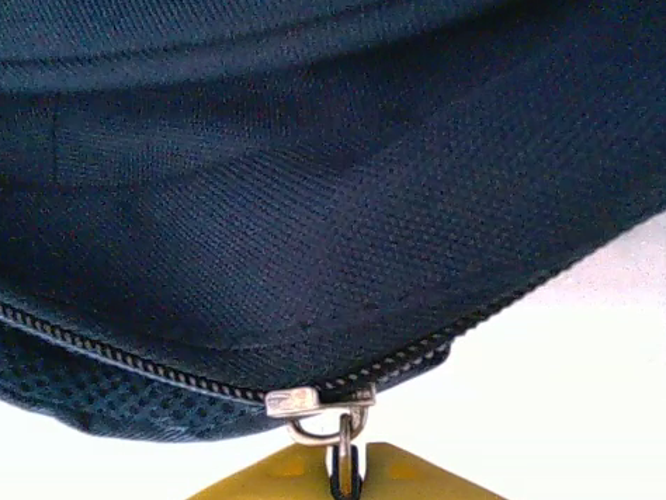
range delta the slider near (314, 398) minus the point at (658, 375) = -2.0 inches
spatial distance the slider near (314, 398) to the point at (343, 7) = 2.8 inches
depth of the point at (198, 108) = 4.7 inches
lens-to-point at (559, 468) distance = 6.4 inches
